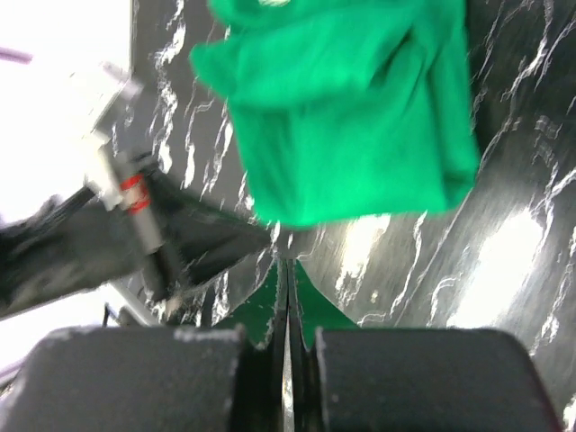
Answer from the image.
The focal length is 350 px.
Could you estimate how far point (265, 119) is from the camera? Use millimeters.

Roughly 317 millimeters.

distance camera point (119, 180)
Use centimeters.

It's roughly 19.6 centimeters from the lens.

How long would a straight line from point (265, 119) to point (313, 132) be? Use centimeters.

I'd say 6.1 centimeters.

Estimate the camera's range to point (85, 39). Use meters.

Approximately 0.505 meters.

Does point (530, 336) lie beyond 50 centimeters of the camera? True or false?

False

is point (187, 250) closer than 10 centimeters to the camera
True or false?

False

